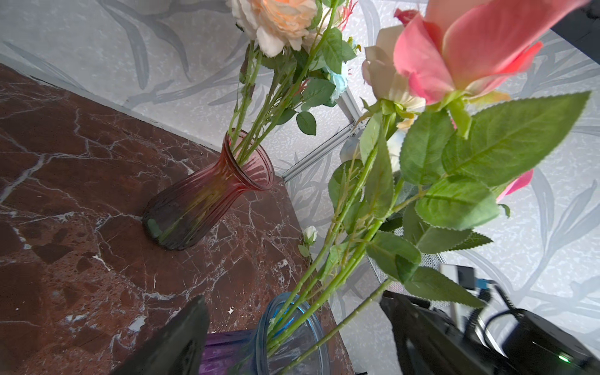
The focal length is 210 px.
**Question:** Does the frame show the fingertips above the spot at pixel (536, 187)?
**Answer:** no

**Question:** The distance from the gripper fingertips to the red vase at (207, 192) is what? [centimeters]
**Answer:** 26.0 cm

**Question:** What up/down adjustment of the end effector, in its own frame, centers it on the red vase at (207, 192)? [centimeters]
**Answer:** 6.0 cm down

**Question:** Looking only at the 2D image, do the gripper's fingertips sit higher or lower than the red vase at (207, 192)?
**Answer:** lower

